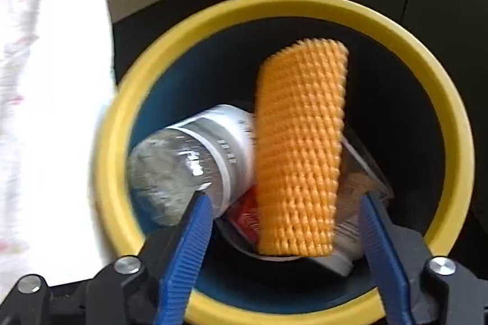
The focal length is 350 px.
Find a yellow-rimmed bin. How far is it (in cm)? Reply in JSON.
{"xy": [404, 105], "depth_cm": 23.7}
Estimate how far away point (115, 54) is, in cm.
104.9
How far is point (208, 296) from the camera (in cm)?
16.6
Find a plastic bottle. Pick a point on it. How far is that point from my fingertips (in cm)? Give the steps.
Where the fingertips would meet: pixel (287, 210), depth ~ 12.9 cm
Plastic bottle: pixel (204, 153), depth ~ 19.1 cm
Forward = object depth - fingertip depth = 19.1 - 12.9 = 6.2 cm
Right of the fingertips ~ -4.6 cm
Down from the fingertips ~ -1.5 cm
Total distance = sqrt(forward**2 + right**2 + down**2) = sqrt(6.2**2 + (-4.6)**2 + (-1.5)**2) = 7.9 cm
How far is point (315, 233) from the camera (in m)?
0.189
